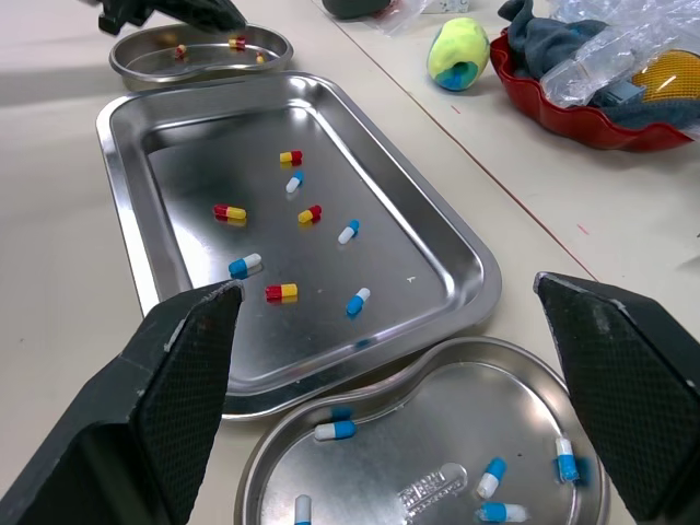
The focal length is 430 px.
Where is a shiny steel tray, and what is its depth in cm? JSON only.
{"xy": [188, 150], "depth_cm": 35.1}
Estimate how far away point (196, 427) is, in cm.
7.3
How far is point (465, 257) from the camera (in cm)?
28.0
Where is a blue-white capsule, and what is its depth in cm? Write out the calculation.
Pixel: (341, 429)
Edges: (314, 432), (355, 429)
Span in the image = √((355 - 314)² + (432 - 429)²) = 41 px
Actual span ≈ 2.0 cm
Distance from the camera = focal length × actual span / span in the image = 430 × 2.0 / 41 = 21.0 cm
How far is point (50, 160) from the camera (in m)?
0.321
